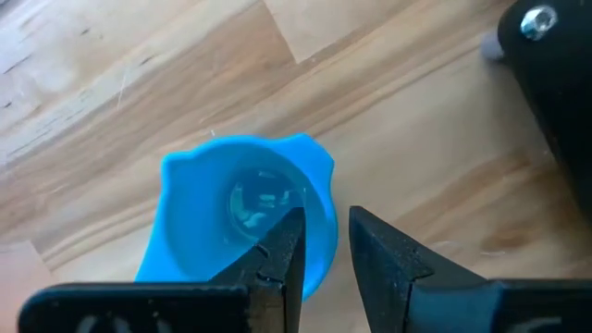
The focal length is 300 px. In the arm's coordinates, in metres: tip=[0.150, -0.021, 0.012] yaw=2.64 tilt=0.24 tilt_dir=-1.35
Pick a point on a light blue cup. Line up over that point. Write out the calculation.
Light blue cup: at (242, 213)
Spot straight below the gripper: (330, 218)
Gap right in the picture ≈ -0.042 m
Gap up in the picture ≈ -0.008 m
Picture right, in the arm's axes = (cos(yaw), sin(yaw)) = (cos(2.64), sin(2.64)) = (-0.877, 0.481)
Picture up, in the arm's axes = (-sin(yaw), cos(yaw)) = (-0.481, -0.877)
Move = gap right × picture right + gap up × picture up = -0.042 × (-0.877, 0.481) + (-0.008) × (-0.481, -0.877) = (0.041, -0.013) m
Target = tip + move = (0.150, -0.021) + (0.041, -0.013) = (0.191, -0.034) m
Length of the move = √(0.041² + (-0.013)²) = 0.043 m
Lined up to begin with (within 0.02 m)? 0.043 ≥ 0.02, so no
